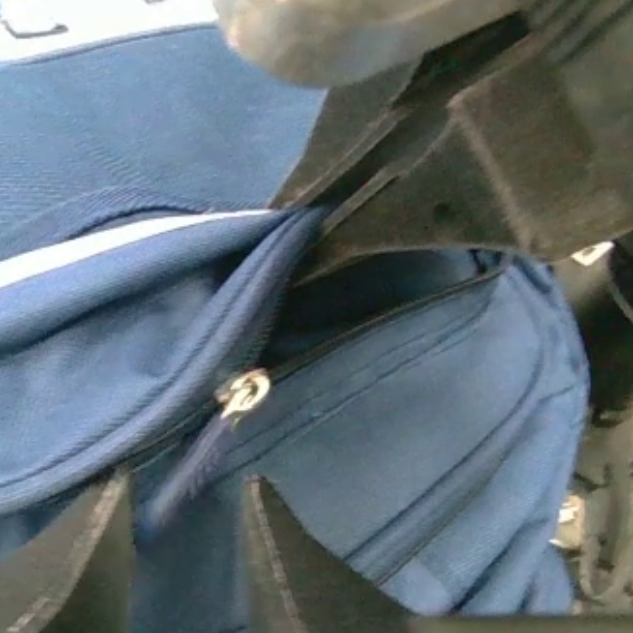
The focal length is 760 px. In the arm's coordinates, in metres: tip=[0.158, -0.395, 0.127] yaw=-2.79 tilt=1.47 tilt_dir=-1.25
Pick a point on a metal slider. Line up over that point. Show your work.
Metal slider: pixel (242, 391)
Going straight down, the gripper lands at: (174, 509)
Offset right in the picture ≈ 0.010 m
Offset up in the picture ≈ 0.021 m
Picture right, in the arm's axes = (cos(yaw), sin(yaw)) = (cos(-2.79), sin(-2.79)) = (-0.939, -0.344)
Picture up, in the arm's axes = (-sin(yaw), cos(yaw)) = (0.344, -0.939)
Move = offset right * picture right + offset up * picture up = 0.010 * (-0.939, -0.344) + 0.021 * (0.344, -0.939) = (-0.002, -0.023) m
Goal = tip + move = (0.158, -0.395) + (-0.002, -0.023) = (0.156, -0.418) m
Distance to move = sqrt((-0.002)^2 + (-0.023)^2) = 0.023 m
Lined up to begin with (within 0.02 m)? 0.023 >= 0.02, so no
